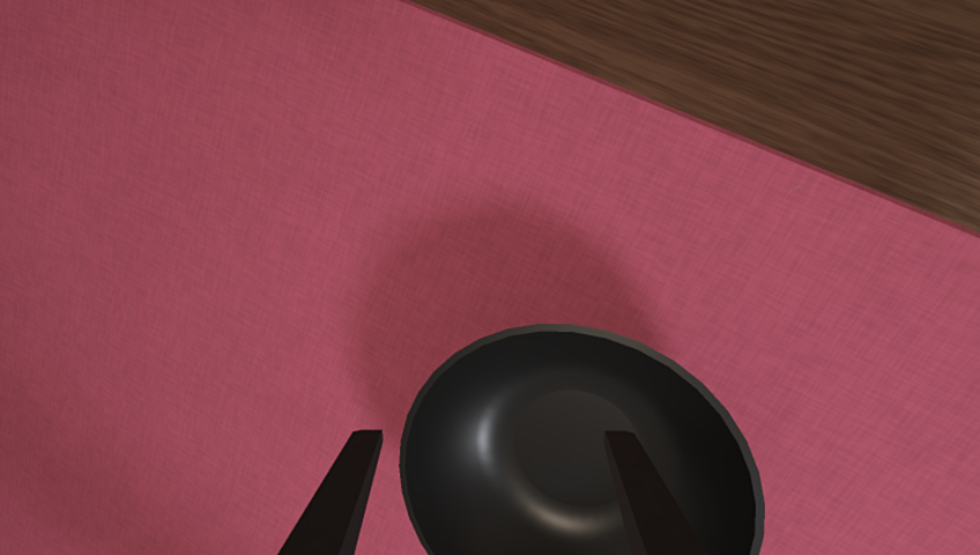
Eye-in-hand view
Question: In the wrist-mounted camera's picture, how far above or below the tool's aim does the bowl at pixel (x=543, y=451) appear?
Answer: 0.083 m down

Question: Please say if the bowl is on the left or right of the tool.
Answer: Right

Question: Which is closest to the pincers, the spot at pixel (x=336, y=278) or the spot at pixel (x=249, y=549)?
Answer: The spot at pixel (x=336, y=278)

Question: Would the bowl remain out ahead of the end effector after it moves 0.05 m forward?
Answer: Yes

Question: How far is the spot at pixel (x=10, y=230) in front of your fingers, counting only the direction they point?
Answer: 0.201 m

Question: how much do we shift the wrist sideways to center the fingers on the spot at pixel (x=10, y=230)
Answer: 0.304 m left

